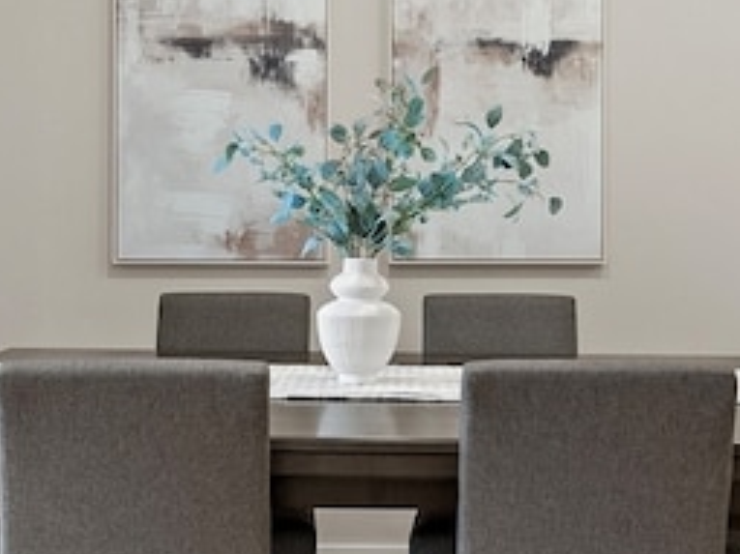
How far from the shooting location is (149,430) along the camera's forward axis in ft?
6.84

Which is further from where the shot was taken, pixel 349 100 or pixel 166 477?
pixel 349 100

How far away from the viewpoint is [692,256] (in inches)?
166

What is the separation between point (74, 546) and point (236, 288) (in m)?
2.15

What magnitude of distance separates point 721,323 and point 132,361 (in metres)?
2.51

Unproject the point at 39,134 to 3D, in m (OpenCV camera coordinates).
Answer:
(-0.95, -0.41, 4.22)

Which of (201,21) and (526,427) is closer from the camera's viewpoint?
(526,427)

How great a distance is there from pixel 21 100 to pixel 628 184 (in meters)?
1.75

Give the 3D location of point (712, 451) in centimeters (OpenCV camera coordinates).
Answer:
(49, 25, 211)

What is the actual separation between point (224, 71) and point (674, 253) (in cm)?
138

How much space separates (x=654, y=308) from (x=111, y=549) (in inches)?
95.3

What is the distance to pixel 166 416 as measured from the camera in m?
2.08

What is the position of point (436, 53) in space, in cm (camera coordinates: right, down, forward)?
(19, -63, 416)

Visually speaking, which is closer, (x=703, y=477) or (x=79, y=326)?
(x=703, y=477)

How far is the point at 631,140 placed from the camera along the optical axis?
165 inches

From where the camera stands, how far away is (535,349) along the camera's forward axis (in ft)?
11.4

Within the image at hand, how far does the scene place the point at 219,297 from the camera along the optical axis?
3561 mm

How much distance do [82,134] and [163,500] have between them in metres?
2.29

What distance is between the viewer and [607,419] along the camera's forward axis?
209 cm

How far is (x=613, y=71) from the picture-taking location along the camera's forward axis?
165 inches

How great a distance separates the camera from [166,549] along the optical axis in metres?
2.13
